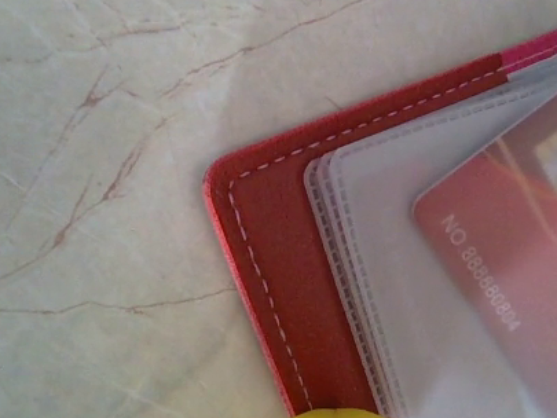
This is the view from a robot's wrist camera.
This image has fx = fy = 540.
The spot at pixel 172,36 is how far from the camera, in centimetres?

7.6 centimetres

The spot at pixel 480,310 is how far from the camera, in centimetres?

8.9 centimetres

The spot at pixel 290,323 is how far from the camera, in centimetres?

8.6 centimetres

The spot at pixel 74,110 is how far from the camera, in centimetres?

7.2 centimetres

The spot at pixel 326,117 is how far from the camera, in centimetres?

8.6 centimetres

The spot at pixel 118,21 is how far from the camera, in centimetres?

7.3 centimetres

